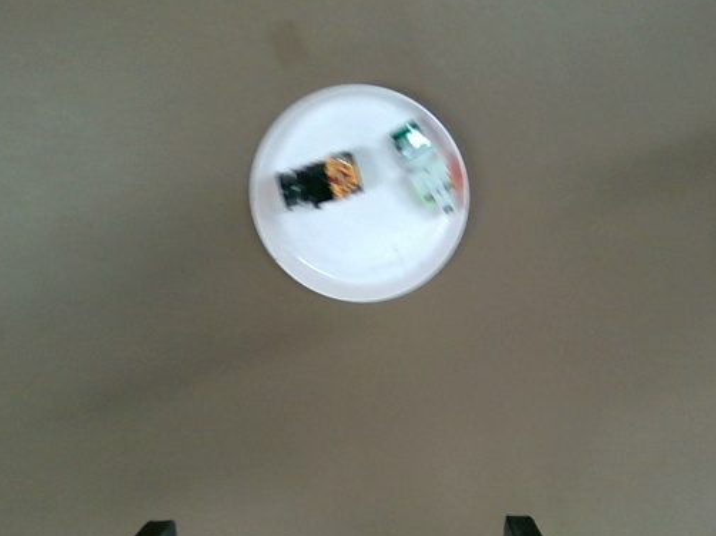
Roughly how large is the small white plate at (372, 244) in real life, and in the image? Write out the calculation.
True size: about 18.8 cm
Edge pixels: (250, 193), (468, 193)
Apparent size = 468 - 250 = 218 px
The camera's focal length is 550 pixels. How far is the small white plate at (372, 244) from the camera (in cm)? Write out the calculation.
Distance from the camera = focal length * true size / apparent size = 550 * 18.8 / 218 = 47.4 cm
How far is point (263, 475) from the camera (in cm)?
60.6
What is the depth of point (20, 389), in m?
0.55
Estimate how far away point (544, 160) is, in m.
0.48
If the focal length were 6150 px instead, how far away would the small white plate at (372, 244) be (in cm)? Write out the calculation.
Distance from the camera = focal length * true size / apparent size = 6150 * 18.8 / 218 = 530.4 cm
